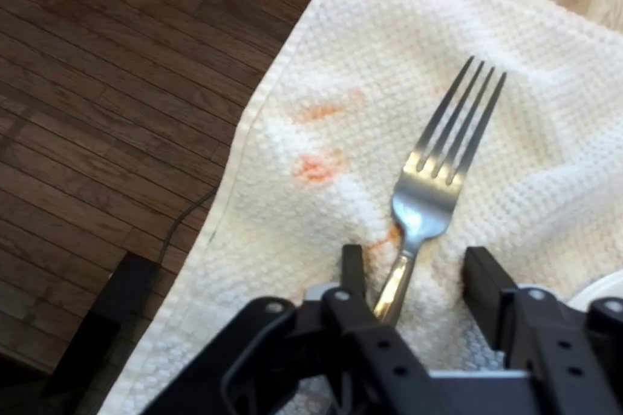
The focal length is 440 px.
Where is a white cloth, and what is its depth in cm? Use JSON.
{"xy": [590, 200], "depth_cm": 19.3}
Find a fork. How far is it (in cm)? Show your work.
Location: (428, 186)
Endpoints: (398, 178), (456, 200)
Size in the image = sqrt((456 - 398)^2 + (200 - 178)^2) = 62 px
Real size: about 2.6 cm
Distance = focal length * real size / size in the image = 440 * 2.6 / 62 = 18.5 cm
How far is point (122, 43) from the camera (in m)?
1.190
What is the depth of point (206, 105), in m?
1.192
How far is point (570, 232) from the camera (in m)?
0.190
